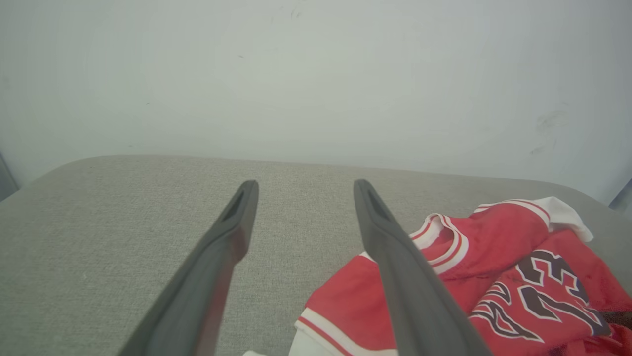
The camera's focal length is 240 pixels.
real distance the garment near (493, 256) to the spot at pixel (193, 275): 29.5 cm
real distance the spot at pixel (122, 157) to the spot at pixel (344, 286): 43.4 cm
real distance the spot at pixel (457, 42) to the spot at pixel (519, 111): 27.7 cm
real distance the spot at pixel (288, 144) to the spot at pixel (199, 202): 32.4 cm
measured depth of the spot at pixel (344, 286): 20.9 cm
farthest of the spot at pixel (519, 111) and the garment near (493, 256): The spot at pixel (519, 111)
